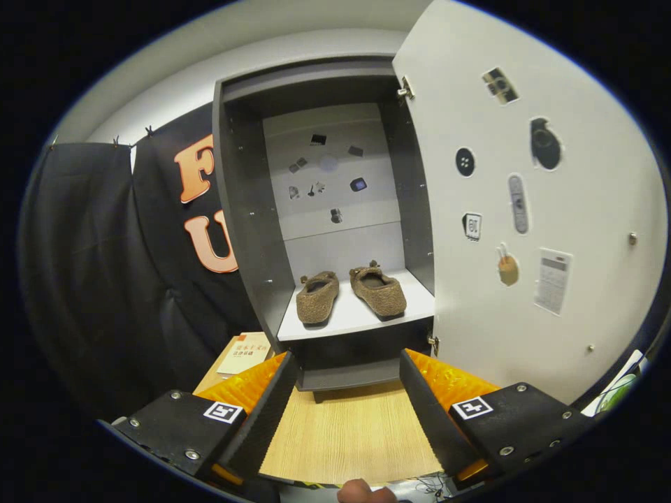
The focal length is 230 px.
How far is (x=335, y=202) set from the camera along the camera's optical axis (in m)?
0.632

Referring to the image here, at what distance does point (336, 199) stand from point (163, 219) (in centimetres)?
85.3

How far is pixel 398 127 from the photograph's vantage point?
1.497 ft

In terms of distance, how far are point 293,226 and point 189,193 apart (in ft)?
1.998

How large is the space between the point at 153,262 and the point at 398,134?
3.773 feet

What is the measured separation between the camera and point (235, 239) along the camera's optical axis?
36.5 cm

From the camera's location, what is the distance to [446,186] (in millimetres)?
295

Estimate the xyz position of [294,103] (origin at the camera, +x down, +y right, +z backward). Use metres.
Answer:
(-0.468, -0.117, -0.497)

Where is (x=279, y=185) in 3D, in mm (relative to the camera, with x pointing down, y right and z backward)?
(-217, -160, -618)

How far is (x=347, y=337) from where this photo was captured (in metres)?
0.637

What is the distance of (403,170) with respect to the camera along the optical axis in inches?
19.95

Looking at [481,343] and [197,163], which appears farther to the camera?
[197,163]

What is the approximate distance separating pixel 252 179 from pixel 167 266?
790mm

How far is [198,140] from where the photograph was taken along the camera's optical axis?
0.795 metres

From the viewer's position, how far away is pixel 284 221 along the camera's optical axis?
63.9 cm

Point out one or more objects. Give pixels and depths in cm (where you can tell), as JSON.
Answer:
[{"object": "shoe cabinet", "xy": [255, 230], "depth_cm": 45.1}, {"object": "wooden table", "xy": [349, 433]}]

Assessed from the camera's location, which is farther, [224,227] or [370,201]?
[224,227]

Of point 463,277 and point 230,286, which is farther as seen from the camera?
point 230,286
